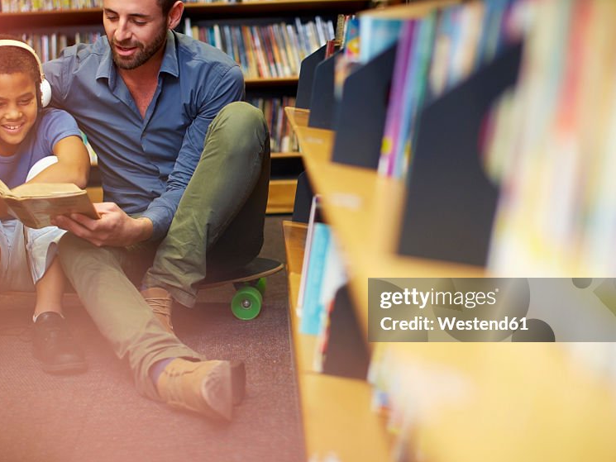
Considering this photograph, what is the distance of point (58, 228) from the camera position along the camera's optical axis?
5.07ft

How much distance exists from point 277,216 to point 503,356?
2680 mm

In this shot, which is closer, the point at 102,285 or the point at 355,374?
the point at 355,374

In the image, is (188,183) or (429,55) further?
(188,183)

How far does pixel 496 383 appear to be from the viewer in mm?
459

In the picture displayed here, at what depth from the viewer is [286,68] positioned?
315cm

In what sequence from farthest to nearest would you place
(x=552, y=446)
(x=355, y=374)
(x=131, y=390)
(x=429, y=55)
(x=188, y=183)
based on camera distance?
(x=188, y=183), (x=131, y=390), (x=355, y=374), (x=429, y=55), (x=552, y=446)

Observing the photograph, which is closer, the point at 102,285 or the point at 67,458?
the point at 67,458

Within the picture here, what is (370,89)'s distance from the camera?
876mm

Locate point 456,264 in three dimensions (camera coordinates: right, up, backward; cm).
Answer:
(13, -3, -56)

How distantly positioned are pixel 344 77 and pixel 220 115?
737mm

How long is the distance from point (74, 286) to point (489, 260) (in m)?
1.12

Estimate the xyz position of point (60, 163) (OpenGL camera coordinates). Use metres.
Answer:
(-0.60, 0.16, -1.57)

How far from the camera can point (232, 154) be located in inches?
60.9

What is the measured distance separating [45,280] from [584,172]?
4.51 ft

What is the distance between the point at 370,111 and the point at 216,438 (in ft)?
2.13

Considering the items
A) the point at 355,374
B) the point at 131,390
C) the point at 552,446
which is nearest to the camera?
the point at 552,446

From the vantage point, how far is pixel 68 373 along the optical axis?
142cm

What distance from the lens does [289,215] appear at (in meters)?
3.19

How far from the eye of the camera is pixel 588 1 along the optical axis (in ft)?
1.42

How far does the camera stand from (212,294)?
78.2 inches

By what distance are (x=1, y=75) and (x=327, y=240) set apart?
3.58 feet

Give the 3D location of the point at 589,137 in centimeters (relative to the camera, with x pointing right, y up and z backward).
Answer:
(19, 6, -45)
